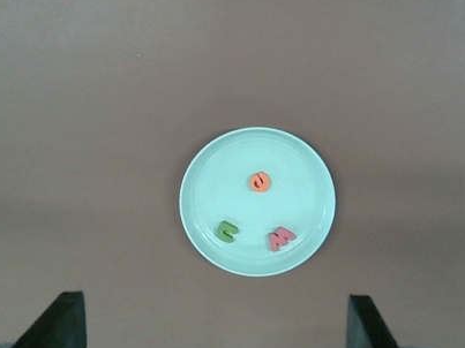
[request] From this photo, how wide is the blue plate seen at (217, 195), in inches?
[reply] 7.8 inches
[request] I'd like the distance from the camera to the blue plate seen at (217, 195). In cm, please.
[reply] 58.8 centimetres
